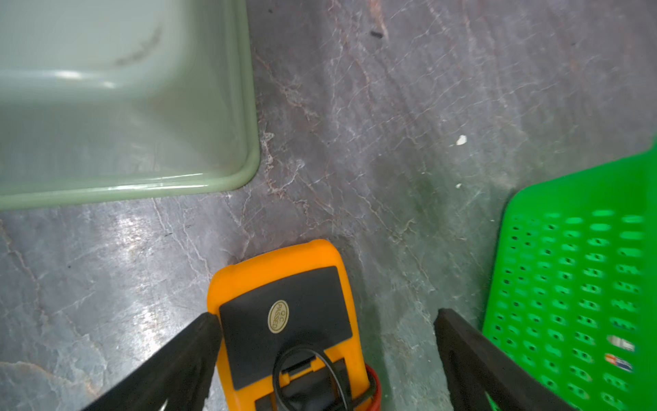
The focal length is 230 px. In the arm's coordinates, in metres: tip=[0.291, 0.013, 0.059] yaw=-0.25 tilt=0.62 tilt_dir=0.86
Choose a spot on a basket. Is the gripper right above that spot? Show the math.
Basket: at (569, 271)
Where the gripper would land: (320, 313)
Gap right in the image ≈ 0.136 m
Gap up in the image ≈ 0.013 m
Image right, in the arm's axes = (cos(yaw), sin(yaw)) = (cos(-0.25), sin(-0.25)) = (0.969, -0.247)
Image up, in the arm's axes = (-sin(yaw), cos(yaw)) = (0.247, 0.969)
Move = gap right · image right + gap up · image up = 0.136 · (0.969, -0.247) + 0.013 · (0.247, 0.969) = (0.135, -0.021) m
Target = tip + move = (0.291, 0.013) + (0.135, -0.021) = (0.426, -0.008) m
Distance to move = √(0.135² + (-0.021)²) = 0.137 m
Lined up (within 0.02 m)? 0.137 ≥ 0.02, so no
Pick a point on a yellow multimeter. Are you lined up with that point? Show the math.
Yellow multimeter: at (284, 281)
Where the gripper would land: (320, 313)
Gap right in the image ≈ -0.017 m
Gap up in the image ≈ 0.014 m
Image right, in the arm's axes = (cos(yaw), sin(yaw)) = (cos(-0.25), sin(-0.25)) = (0.969, -0.247)
Image up, in the arm's axes = (-sin(yaw), cos(yaw)) = (0.247, 0.969)
Move = gap right · image right + gap up · image up = -0.017 · (0.969, -0.247) + 0.014 · (0.247, 0.969) = (-0.013, 0.018) m
Target = tip + move = (0.291, 0.013) + (-0.013, 0.018) = (0.278, 0.031) m
Distance to move = √((-0.013)² + 0.018²) = 0.022 m
Lined up (within 0.02 m)? 0.022 ≥ 0.02, so no
